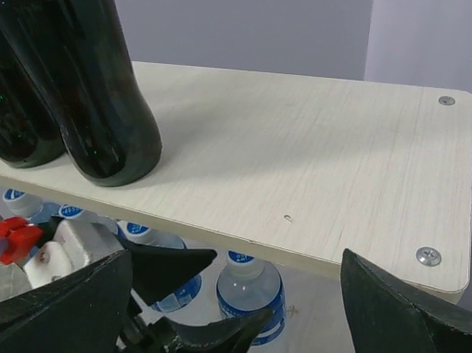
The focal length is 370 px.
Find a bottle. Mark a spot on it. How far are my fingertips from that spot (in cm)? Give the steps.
Where the fingertips would meet: pixel (234, 260), depth ≈ 14.9 cm
Bottle: pixel (66, 38), depth ≈ 18.9 cm
Ahead = object depth - fingertip depth = 18.9 - 14.9 = 4.0 cm
Right of the fingertips ≈ -8.9 cm
Down from the fingertips ≈ -11.1 cm
Straight-line distance = √(ahead² + right² + down²) = √(4.0² + (-8.9)² + (-11.1)²) = 14.8 cm
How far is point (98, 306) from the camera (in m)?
0.118
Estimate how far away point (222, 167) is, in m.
0.256
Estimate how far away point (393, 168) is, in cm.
23.5
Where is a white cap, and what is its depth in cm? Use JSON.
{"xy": [24, 205], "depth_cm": 38.9}
